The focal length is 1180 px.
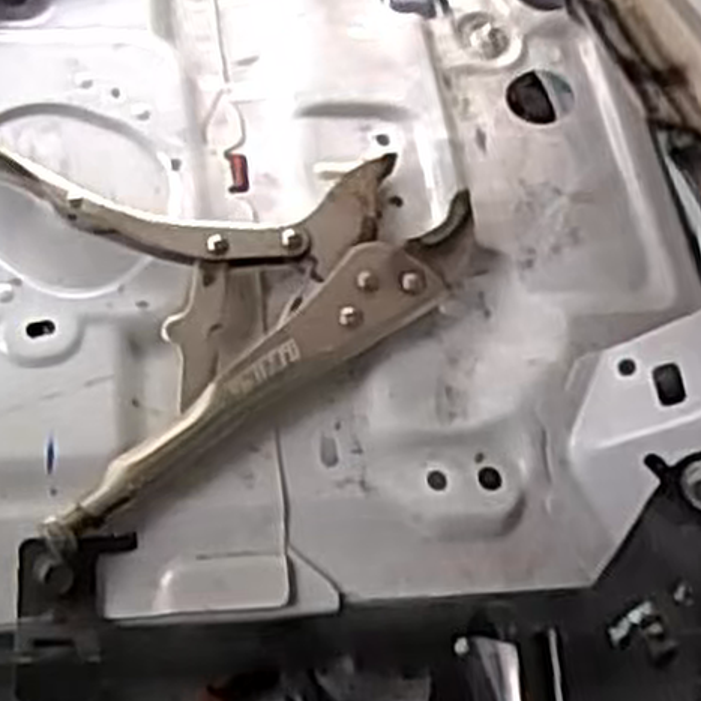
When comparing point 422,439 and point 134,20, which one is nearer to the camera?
point 422,439

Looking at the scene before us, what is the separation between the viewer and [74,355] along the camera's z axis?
1.470 ft

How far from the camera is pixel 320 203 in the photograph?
496 millimetres

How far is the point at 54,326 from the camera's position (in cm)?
44.9

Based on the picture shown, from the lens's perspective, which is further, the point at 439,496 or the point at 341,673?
the point at 341,673

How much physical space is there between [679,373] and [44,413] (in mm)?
239

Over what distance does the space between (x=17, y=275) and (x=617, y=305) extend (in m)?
0.245

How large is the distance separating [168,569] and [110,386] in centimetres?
7.2

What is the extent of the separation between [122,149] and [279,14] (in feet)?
0.350

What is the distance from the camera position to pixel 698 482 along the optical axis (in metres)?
0.456

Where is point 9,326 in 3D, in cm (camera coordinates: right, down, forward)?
(-13.2, -0.9, 44.6)

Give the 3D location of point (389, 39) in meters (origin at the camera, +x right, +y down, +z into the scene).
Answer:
(0.017, -0.142, 0.540)

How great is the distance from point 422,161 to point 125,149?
0.129 m

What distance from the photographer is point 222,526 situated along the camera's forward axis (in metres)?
0.447

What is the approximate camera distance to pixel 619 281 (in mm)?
514

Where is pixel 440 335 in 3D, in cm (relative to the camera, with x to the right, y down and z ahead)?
(3.5, -0.7, 49.3)

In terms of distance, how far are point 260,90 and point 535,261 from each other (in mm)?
140

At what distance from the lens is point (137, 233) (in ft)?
1.527

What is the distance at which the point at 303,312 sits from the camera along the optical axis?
18.22 inches

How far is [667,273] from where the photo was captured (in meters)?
0.518
